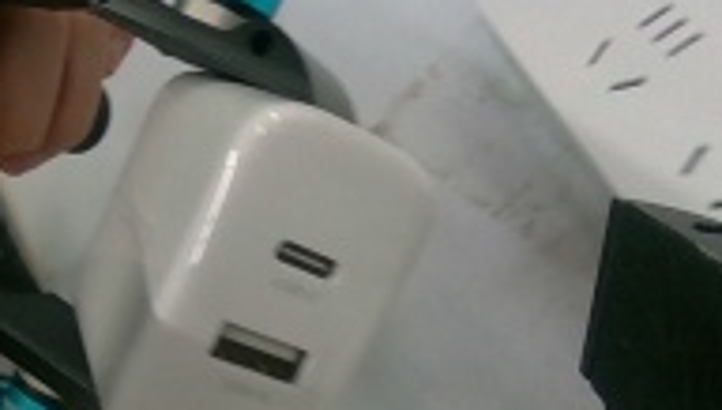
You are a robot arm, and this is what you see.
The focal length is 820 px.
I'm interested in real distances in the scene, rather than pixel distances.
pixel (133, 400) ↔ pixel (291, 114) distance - 40 millimeters
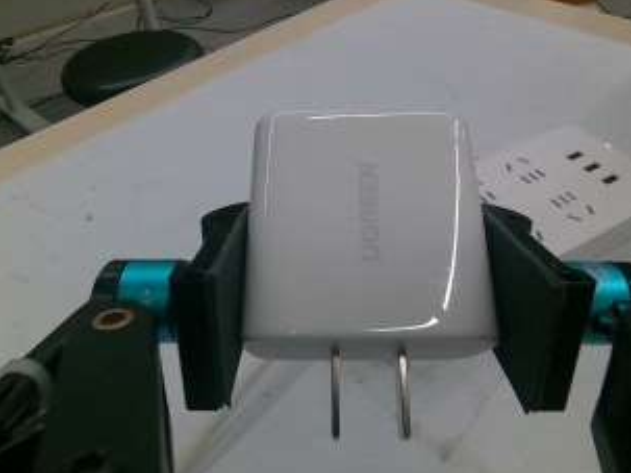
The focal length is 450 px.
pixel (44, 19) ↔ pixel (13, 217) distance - 1538 millimeters
